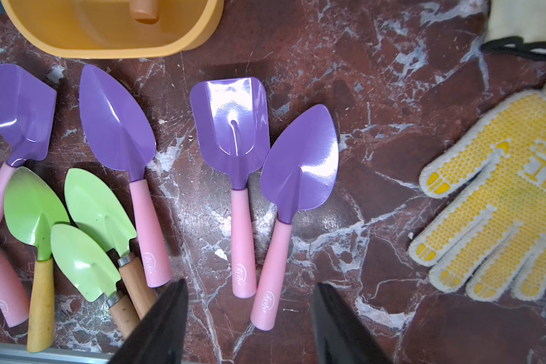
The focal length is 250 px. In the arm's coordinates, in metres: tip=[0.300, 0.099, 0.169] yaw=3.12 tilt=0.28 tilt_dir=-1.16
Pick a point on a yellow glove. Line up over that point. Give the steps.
Yellow glove: pixel (537, 148)
Going straight down, the gripper lands at: (268, 171)
Offset right in the image ≈ 0.230 m
Offset up in the image ≈ 0.028 m
Image right, in the arm's axes = (cos(yaw), sin(yaw)) = (cos(3.12), sin(3.12)) = (-1.000, 0.022)
Image up, in the arm's axes = (-sin(yaw), cos(yaw)) = (-0.022, -1.000)
Move = offset right * image right + offset up * image up = 0.230 * (-1.000, 0.022) + 0.028 * (-0.022, -1.000) = (-0.231, -0.023) m
Target = tip + move = (0.300, 0.099) + (-0.231, -0.023) = (0.069, 0.076) m
Distance to move = sqrt((-0.231)^2 + (-0.023)^2) = 0.232 m
Lined up before moving (within 0.02 m)? 0.232 >= 0.02, so no
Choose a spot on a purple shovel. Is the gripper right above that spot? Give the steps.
Purple shovel: pixel (299, 169)
Going straight down, the gripper lands at: (268, 171)
Offset right in the image ≈ 0.030 m
Offset up in the image ≈ 0.002 m
Image right, in the arm's axes = (cos(yaw), sin(yaw)) = (cos(3.12), sin(3.12)) = (-1.000, 0.022)
Image up, in the arm's axes = (-sin(yaw), cos(yaw)) = (-0.022, -1.000)
Move = offset right * image right + offset up * image up = 0.030 * (-1.000, 0.022) + 0.002 * (-0.022, -1.000) = (-0.030, -0.001) m
Target = tip + move = (0.300, 0.099) + (-0.030, -0.001) = (0.270, 0.098) m
Distance to move = sqrt((-0.030)^2 + (-0.001)^2) = 0.030 m
Lined up (within 0.02 m)? 0.030 >= 0.02, so no
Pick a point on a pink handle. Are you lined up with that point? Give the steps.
Pink handle: pixel (265, 307)
Going straight down, the gripper lands at: (268, 171)
Offset right in the image ≈ 0.001 m
Offset up in the image ≈ -0.125 m
Image right, in the arm's axes = (cos(yaw), sin(yaw)) = (cos(3.12), sin(3.12)) = (-1.000, 0.022)
Image up, in the arm's axes = (-sin(yaw), cos(yaw)) = (-0.022, -1.000)
Move = offset right * image right + offset up * image up = 0.001 * (-1.000, 0.022) + (-0.125) * (-0.022, -1.000) = (0.002, 0.125) m
Target = tip + move = (0.300, 0.099) + (0.002, 0.125) = (0.302, 0.224) m
Distance to move = sqrt(0.002^2 + 0.125^2) = 0.125 m
Lined up (within 0.02 m)? 0.125 >= 0.02, so no
